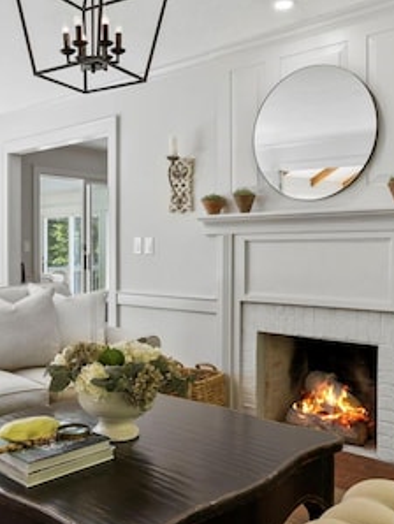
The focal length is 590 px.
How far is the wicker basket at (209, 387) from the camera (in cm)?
351.6
